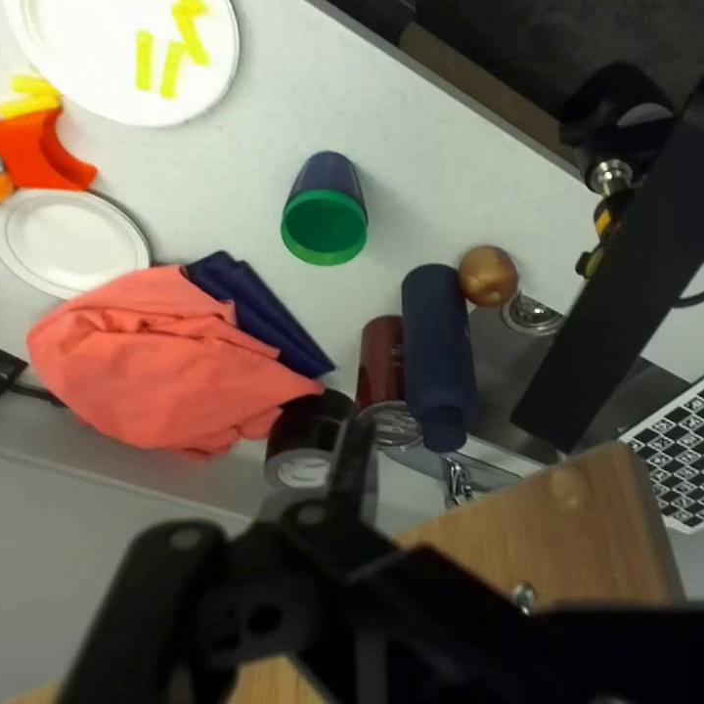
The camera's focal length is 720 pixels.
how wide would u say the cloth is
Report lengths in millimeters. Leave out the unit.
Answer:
273
